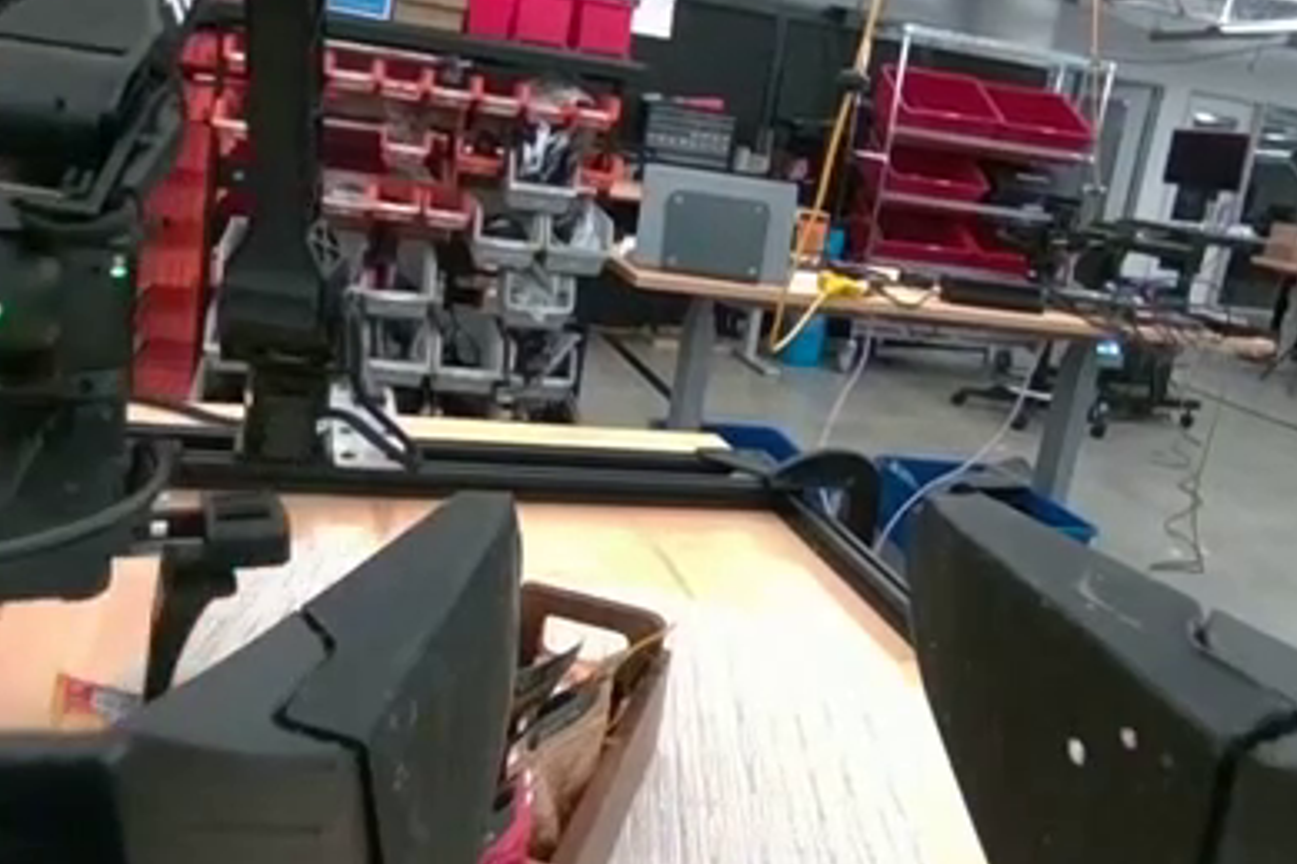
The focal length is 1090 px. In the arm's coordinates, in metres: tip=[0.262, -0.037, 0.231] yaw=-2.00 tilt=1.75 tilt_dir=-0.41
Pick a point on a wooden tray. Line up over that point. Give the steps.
Wooden tray: pixel (591, 612)
Spot straight below the gripper: below the picture
Offset right in the picture ≈ 0.002 m
Offset up in the picture ≈ 0.370 m
Picture right, in the arm's axes = (cos(yaw), sin(yaw)) = (cos(-2.00), sin(-2.00)) = (-0.416, -0.909)
Picture up, in the arm's axes = (-sin(yaw), cos(yaw)) = (0.909, -0.416)
Move = offset right × picture right + offset up × picture up = 0.002 × (-0.416, -0.909) + 0.370 × (0.909, -0.416) = (0.335, -0.156) m
Target = tip + move = (0.262, -0.037) + (0.335, -0.156) = (0.597, -0.193) m
Length of the move = √(0.335² + (-0.156)²) = 0.370 m
Lined up before the move (within 0.02 m)? 0.370 ≥ 0.02, so no
